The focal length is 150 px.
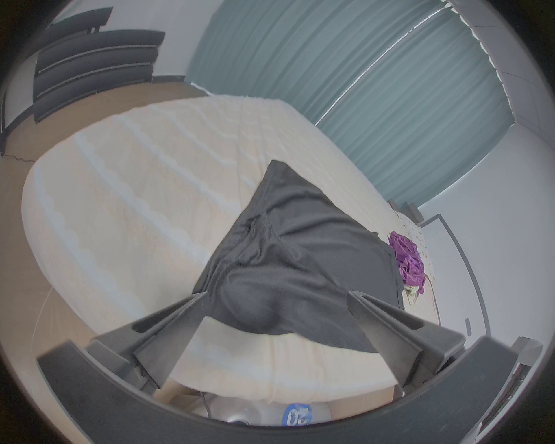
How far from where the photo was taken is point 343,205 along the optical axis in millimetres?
446

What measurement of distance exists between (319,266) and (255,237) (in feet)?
0.355

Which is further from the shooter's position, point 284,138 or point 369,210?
point 369,210

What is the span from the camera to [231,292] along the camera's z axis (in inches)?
5.35

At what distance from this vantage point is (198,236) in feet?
0.496

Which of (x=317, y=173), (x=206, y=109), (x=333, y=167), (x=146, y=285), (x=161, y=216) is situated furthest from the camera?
(x=333, y=167)

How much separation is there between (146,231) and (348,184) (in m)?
0.700

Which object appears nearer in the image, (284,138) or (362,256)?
(362,256)

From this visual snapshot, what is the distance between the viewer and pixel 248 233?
7.09 inches

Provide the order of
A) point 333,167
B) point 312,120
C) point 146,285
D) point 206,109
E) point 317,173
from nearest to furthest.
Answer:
1. point 146,285
2. point 206,109
3. point 317,173
4. point 333,167
5. point 312,120

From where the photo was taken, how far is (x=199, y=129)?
0.785 ft

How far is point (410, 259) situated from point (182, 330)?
2.462 ft

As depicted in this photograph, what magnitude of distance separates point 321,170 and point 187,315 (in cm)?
53.3

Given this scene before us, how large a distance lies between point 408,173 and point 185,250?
84.15 inches

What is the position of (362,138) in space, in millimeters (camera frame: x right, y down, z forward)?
(883, -860, 1306)

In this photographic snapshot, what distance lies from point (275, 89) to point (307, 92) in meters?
0.319

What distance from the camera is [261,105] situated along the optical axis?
56.0cm

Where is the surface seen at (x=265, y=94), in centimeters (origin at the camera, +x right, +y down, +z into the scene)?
(-12.3, -133.0, 126.8)

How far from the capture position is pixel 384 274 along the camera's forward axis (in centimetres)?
37.5

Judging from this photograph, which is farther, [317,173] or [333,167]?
[333,167]

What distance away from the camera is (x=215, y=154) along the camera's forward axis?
0.236 m

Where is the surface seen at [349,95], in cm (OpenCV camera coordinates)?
(67.8, -118.9, 106.8)

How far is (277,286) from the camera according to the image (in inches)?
6.35
